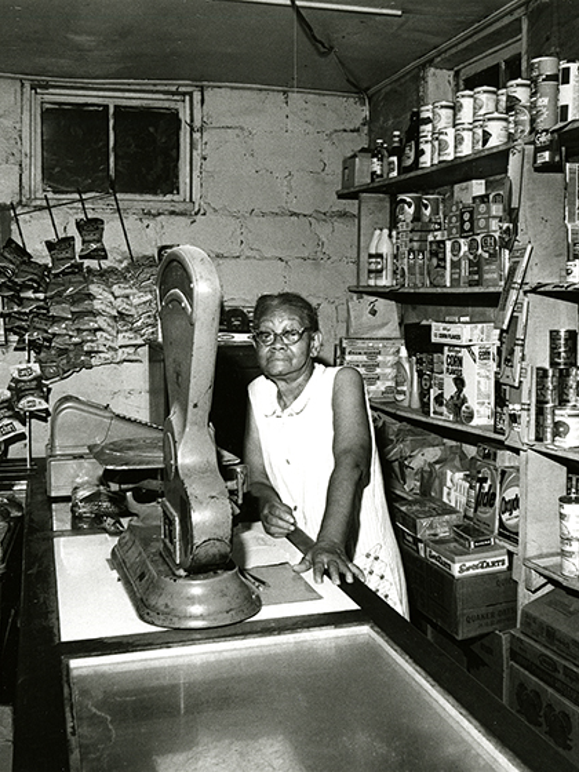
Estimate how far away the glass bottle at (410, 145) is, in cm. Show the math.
Edge pixels: (412, 110), (410, 171)
Physical span ≈ 29.8 cm
Apparent span = √((412 - 410)² + (171 - 110)²) = 61 px
Focal length ≈ 900 px
Distance from the camera = focal length · physical span / apparent span = 900 · 29.8 / 61 = 439.7 cm
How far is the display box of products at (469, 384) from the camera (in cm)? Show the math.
Edge pixels: (474, 343), (472, 425)
Physical span ≈ 34.8 cm
Apparent span = √((474 - 472)² + (425 - 343)²) = 82 px
Distance from the camera = focal length · physical span / apparent span = 900 · 34.8 / 82 = 382.0 cm
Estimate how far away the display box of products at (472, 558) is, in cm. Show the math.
Edge pixels: (425, 554), (509, 564)
Physical span ≈ 34.6 cm
Apparent span = √((509 - 425)² + (564 - 554)²) = 85 px
Distance from the camera = focal length · physical span / apparent span = 900 · 34.6 / 85 = 366.4 cm
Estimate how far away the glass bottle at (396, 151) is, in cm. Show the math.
Edge pixels: (396, 130), (392, 177)
Physical span ≈ 24.1 cm
Apparent span = √((396 - 392)² + (177 - 130)²) = 47 px
Distance from the camera = focal length · physical span / apparent span = 900 · 24.1 / 47 = 461.5 cm
